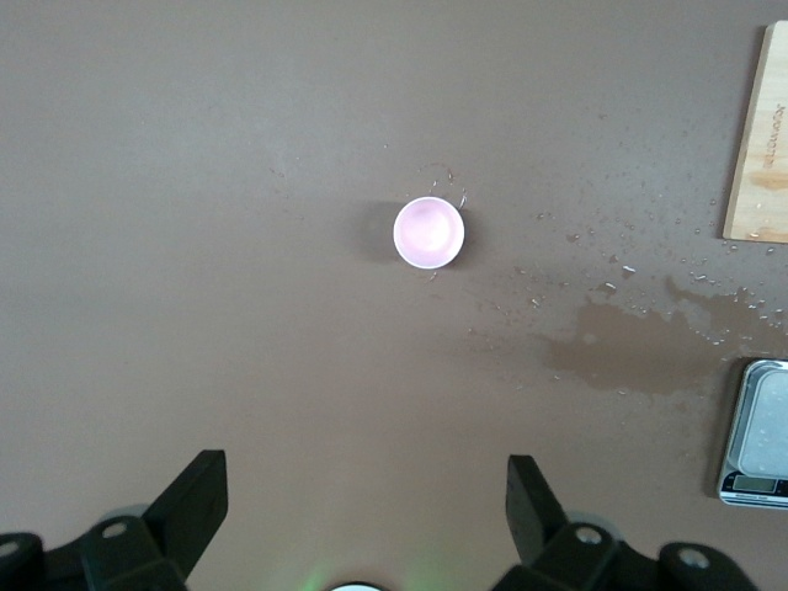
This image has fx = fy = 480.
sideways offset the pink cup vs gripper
Right 1.7 inches
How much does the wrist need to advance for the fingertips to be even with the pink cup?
Approximately 15.3 inches
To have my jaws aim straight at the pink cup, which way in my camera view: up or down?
Up
